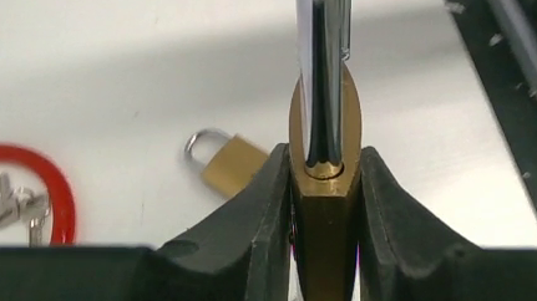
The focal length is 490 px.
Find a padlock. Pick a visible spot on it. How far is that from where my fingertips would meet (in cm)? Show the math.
Where the fingertips would meet: pixel (325, 156), depth ~ 14.9 cm
Padlock: pixel (233, 159), depth ~ 31.0 cm
Ahead = object depth - fingertip depth = 31.0 - 14.9 = 16.1 cm
Right of the fingertips ~ -6.3 cm
Down from the fingertips ~ 2.2 cm
Distance = sqrt(ahead**2 + right**2 + down**2) = sqrt(16.1**2 + (-6.3)**2 + 2.2**2) = 17.4 cm
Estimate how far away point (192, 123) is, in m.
0.343
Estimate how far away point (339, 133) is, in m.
0.099
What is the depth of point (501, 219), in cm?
28.7
